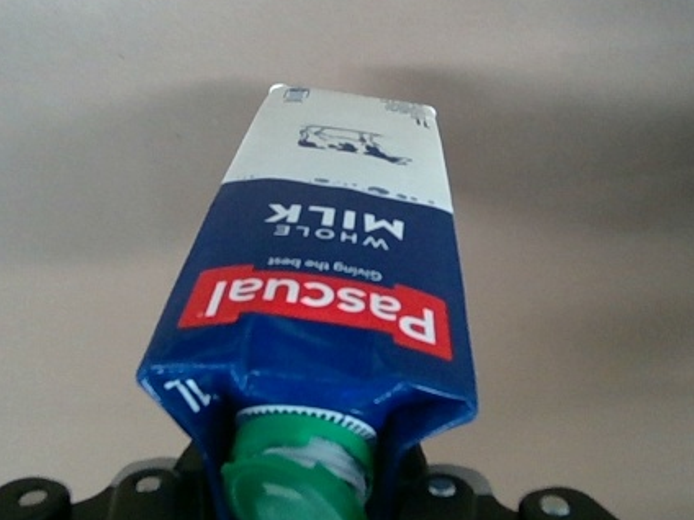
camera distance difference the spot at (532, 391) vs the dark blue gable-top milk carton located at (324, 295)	34cm
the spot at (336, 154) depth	21cm
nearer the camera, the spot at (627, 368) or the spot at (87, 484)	the spot at (627, 368)
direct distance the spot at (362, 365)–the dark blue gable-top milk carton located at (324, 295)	2cm
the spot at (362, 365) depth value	12cm
